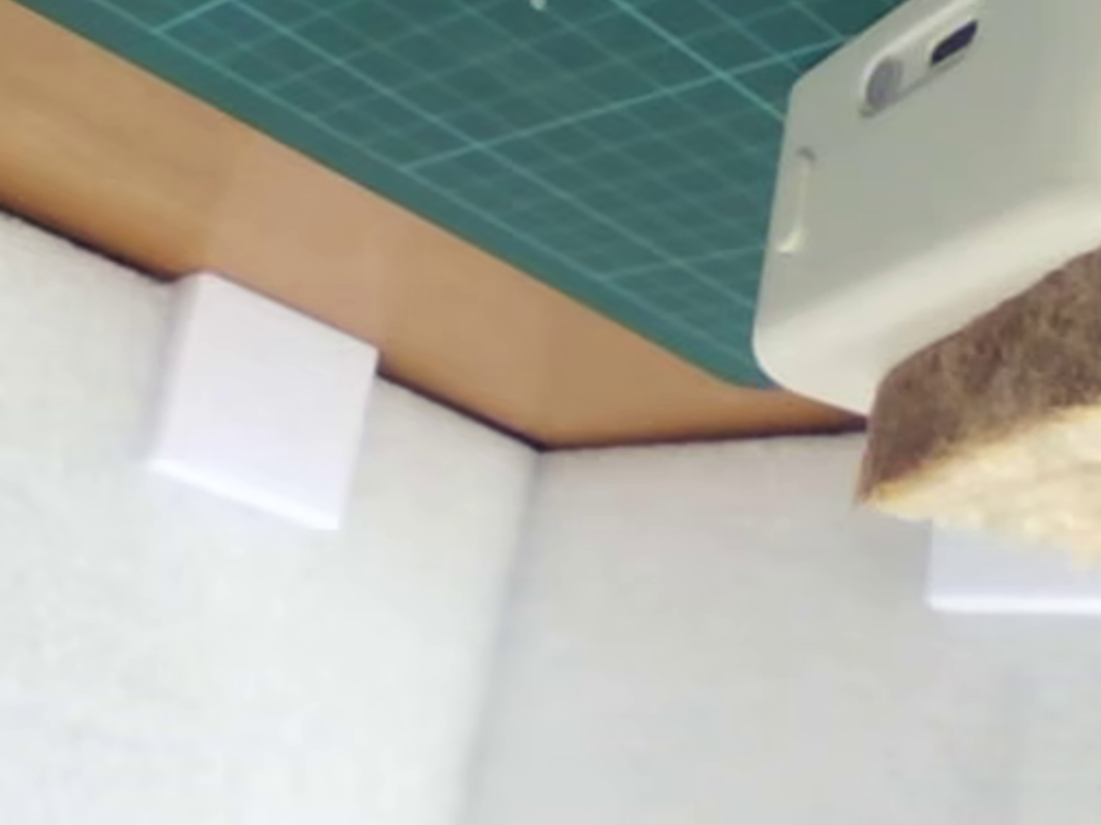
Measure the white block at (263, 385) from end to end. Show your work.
Actual span ≈ 6.5 cm
Opposite edges: (234, 500), (283, 307)
Span in the image = sqrt((283 - 234)^2 + (500 - 307)^2) = 199 px
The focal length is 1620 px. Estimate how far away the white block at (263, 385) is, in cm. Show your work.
Depth = focal length * actual span / span in the image = 1620 * 6.5 / 199 = 52.9 cm
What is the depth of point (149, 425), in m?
0.509
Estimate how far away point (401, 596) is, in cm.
56.7
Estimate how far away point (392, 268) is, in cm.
48.0
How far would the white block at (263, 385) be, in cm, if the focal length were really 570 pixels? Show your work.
Depth = focal length * actual span / span in the image = 570 * 6.5 / 199 = 18.6 cm
